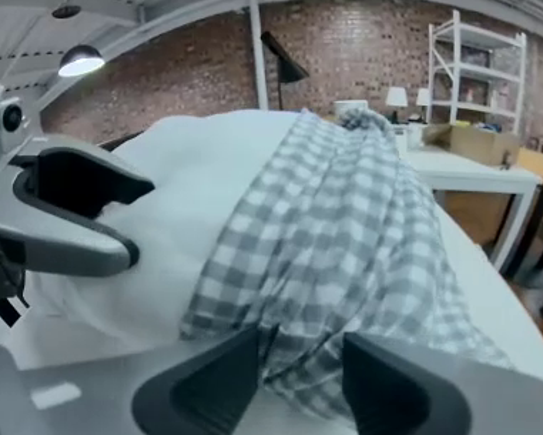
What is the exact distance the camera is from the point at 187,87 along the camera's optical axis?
2.858 m

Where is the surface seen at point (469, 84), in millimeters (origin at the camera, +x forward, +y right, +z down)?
(1851, 2477, -1783)

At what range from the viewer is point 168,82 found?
2.869 m

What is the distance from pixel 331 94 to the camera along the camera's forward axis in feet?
8.149

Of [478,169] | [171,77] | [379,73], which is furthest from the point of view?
[171,77]

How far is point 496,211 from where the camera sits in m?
1.232

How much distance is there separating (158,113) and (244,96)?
147.6 cm

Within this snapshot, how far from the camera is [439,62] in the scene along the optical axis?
1.797 metres

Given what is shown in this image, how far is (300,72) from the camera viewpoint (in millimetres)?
792

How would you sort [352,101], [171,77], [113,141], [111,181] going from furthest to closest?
[171,77] > [352,101] > [113,141] > [111,181]

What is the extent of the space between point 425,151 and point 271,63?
2469 millimetres

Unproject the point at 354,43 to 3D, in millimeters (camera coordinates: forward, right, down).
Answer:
(2116, 940, -2149)

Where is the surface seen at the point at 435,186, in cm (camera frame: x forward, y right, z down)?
(61.8, 56.3, -11.7)

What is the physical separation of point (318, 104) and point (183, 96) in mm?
1980

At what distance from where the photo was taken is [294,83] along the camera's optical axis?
253.1 centimetres

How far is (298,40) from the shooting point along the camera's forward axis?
2.261m

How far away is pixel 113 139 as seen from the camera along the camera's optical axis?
3564 mm

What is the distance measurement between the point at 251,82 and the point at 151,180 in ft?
10.010

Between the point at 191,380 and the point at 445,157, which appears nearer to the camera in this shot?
the point at 191,380

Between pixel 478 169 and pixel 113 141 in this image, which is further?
pixel 113 141

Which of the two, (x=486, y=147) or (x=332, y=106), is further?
(x=332, y=106)

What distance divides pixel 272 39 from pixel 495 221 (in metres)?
2.088

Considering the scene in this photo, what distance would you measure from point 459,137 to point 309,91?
7.336 feet
